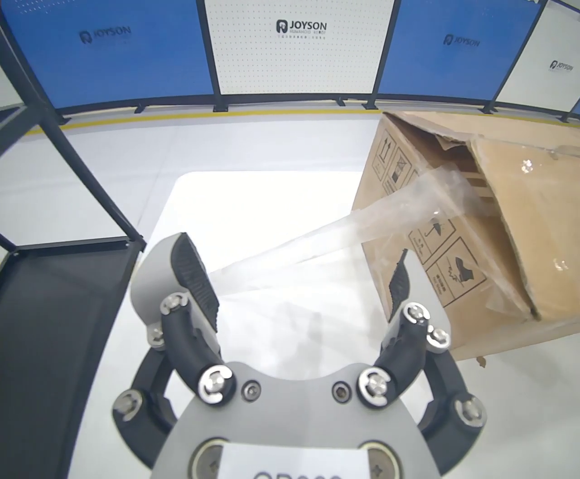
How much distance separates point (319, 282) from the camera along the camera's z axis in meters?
0.29

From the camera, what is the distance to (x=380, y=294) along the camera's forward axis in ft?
0.90

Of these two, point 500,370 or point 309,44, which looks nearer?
point 500,370

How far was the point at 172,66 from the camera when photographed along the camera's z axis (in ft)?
5.73

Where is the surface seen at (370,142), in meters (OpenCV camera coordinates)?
(0.626, -0.794, 1.745)

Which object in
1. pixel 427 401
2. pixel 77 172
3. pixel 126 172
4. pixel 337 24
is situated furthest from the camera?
pixel 337 24

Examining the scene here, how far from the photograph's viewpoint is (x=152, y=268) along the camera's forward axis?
86 mm

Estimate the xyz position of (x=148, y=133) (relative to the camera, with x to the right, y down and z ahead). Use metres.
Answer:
(-1.222, -0.897, 1.759)

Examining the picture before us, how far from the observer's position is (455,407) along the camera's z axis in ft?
0.20

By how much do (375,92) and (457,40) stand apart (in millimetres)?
854

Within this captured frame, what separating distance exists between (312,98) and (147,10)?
1.47 meters

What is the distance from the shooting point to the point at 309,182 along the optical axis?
41.5cm

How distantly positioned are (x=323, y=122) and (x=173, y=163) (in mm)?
1300

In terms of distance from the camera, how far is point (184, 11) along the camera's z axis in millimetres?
1485

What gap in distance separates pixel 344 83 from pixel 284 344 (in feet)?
8.02

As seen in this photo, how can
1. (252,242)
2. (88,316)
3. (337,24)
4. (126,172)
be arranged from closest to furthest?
(252,242) → (88,316) → (126,172) → (337,24)

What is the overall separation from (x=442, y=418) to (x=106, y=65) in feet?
8.94

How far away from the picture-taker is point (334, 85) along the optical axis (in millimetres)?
2020

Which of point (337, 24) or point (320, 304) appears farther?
point (337, 24)

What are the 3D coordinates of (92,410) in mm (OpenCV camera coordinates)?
(-200, 169, 194)

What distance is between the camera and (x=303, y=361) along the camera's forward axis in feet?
0.76

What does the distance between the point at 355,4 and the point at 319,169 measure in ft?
4.61
